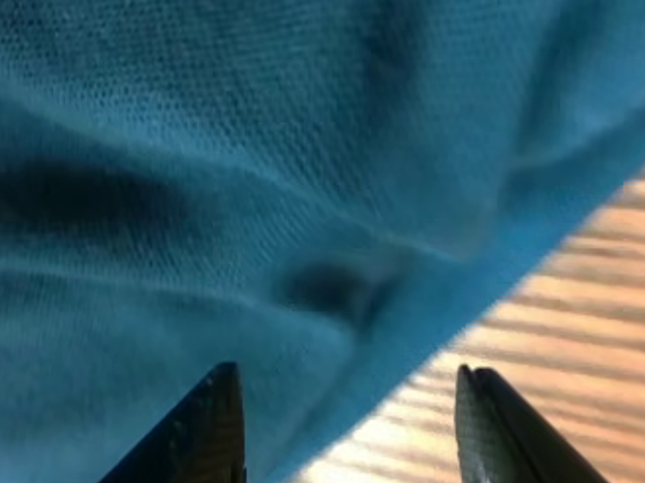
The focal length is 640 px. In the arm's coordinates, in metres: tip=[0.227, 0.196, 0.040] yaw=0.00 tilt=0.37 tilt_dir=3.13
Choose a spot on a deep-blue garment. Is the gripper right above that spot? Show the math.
Deep-blue garment: pixel (210, 71)
Where the gripper would land: (435, 262)
Error right in the image ≈ -0.037 m
Error up in the image ≈ 0.039 m
Image right, in the arm's axes = (cos(yaw), sin(yaw)) = (cos(0.00), sin(0.00)) = (1.000, 0.000)
Image up, in the arm's axes = (-sin(yaw), cos(yaw)) = (0.000, 1.000)
Move = error right · image right + error up · image up = -0.037 · (1.000, 0.000) + 0.039 · (0.000, 1.000) = (-0.037, 0.039) m
Goal = tip + move = (0.227, 0.196) + (-0.037, 0.039) = (0.190, 0.235) m
Length of the move = √((-0.037)² + 0.039²) = 0.054 m
Lined up (within 0.02 m)? 0.054 ≥ 0.02, so no
